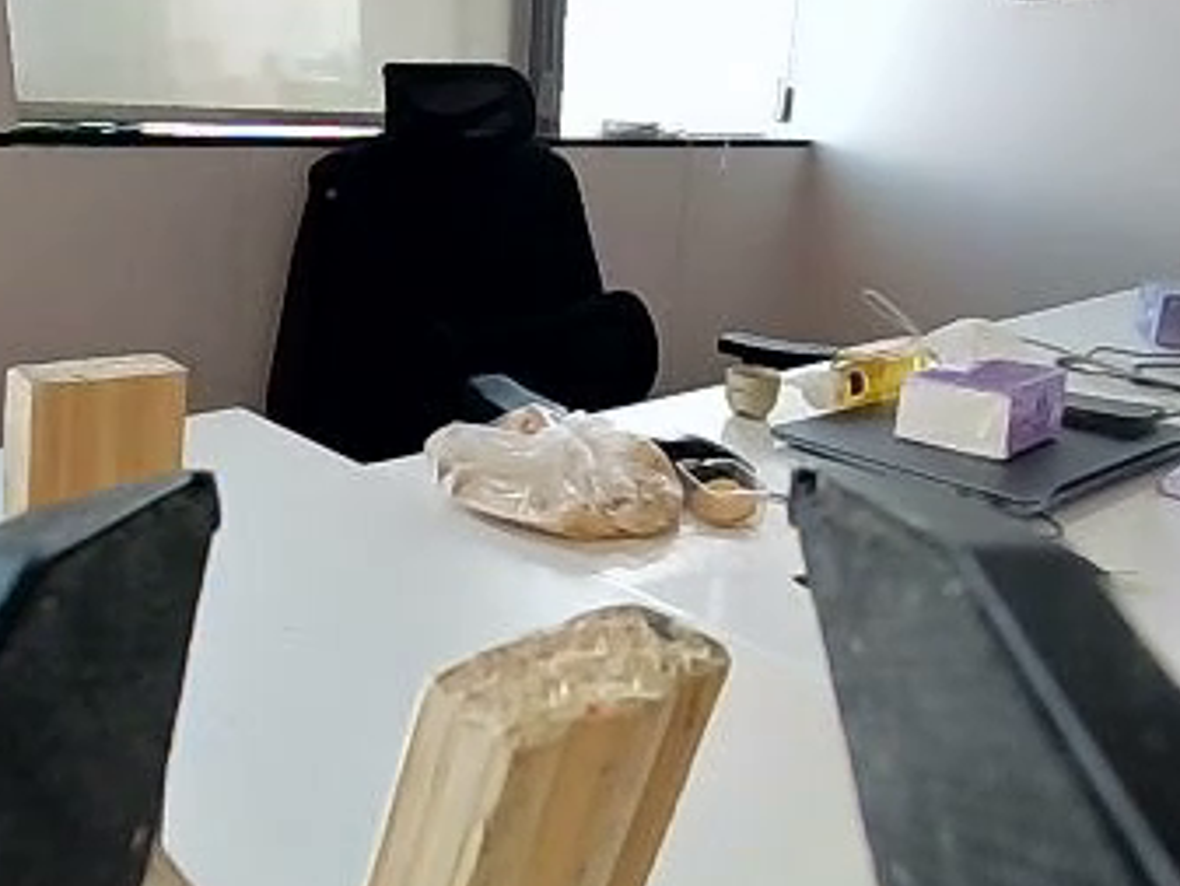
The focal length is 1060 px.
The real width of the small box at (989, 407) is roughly three inches.
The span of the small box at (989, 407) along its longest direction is five inches.
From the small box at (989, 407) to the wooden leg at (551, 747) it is thirty-three inches.
